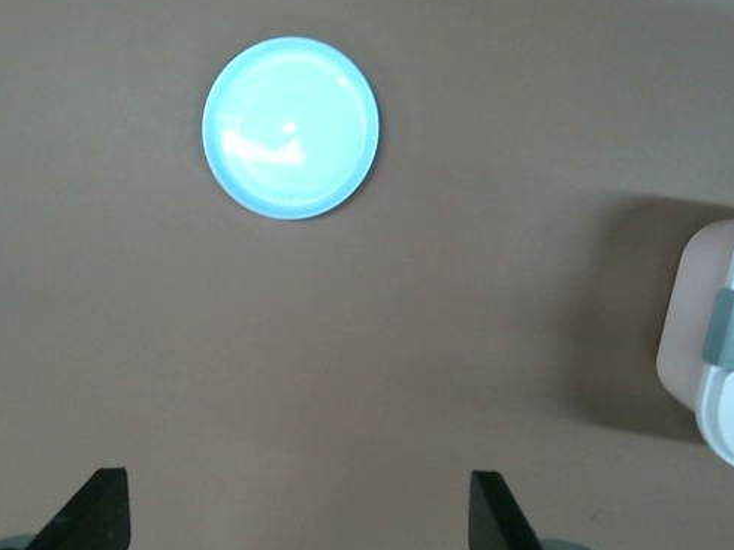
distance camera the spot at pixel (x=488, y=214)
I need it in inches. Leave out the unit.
24.9
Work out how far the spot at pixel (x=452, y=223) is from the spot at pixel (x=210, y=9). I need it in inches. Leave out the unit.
13.6
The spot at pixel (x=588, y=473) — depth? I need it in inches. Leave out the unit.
26.1
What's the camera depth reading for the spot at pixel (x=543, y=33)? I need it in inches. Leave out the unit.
24.0
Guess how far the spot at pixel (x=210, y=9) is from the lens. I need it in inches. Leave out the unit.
24.0
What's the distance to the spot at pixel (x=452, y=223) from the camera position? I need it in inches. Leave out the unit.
24.9
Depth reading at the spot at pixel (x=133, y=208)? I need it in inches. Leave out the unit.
24.9
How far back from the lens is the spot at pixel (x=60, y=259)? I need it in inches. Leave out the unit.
25.2
